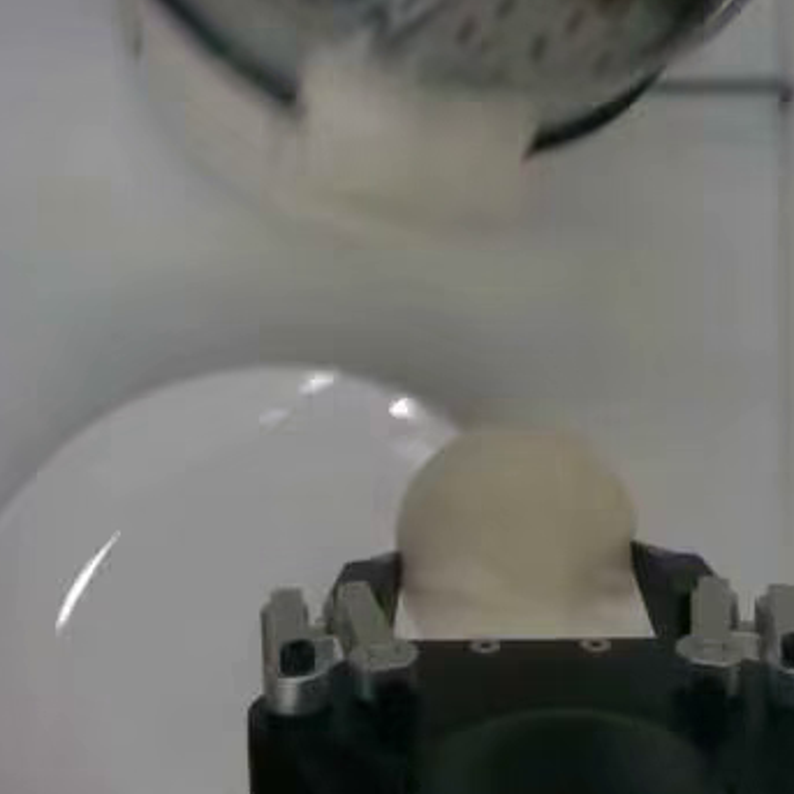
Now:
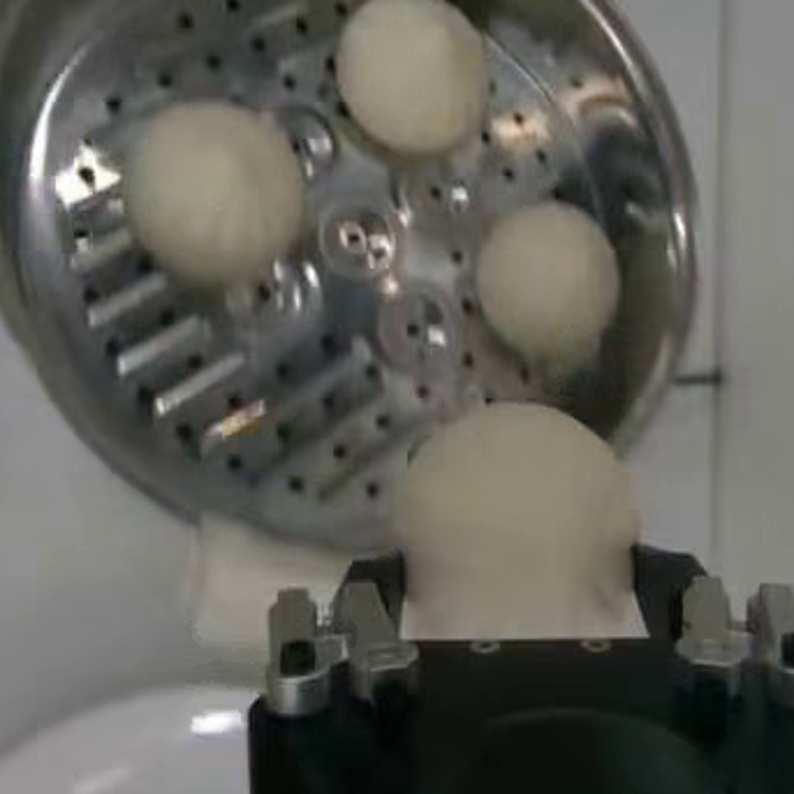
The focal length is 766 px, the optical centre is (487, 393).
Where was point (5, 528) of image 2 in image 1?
[73, 223]
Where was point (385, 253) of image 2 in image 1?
out of view
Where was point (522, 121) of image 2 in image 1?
out of view
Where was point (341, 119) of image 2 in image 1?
out of view
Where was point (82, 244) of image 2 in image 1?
out of view
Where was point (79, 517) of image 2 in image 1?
[147, 214]
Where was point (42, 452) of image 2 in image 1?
[103, 147]
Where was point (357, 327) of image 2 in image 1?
out of view
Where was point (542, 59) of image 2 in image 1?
out of view
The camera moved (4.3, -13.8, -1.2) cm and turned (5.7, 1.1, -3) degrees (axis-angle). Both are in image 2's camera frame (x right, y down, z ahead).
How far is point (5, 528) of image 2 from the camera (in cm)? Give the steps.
In image 1: (73, 223)
Lens distortion: small
Without the rotation = (73, 223) rotated by (-5.7, -1.1, 3) degrees = (69, 279)
Parallax in y = 279 - 528 = -249 px
Pixels from centre = 279 - 393 = -114 px
Depth = (focal length * move down - pixels from centre * move ahead) / parallax = (766 * (-13.8) - (-114) * (-1.2)) / (-249) = (-10570.8 - 136.8) / (-249) = -10707.6 / (-249) = 43.0 cm
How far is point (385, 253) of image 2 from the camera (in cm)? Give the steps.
In image 1: out of view, so can't triangulate
Depth by eye ≈ 37.7 cm
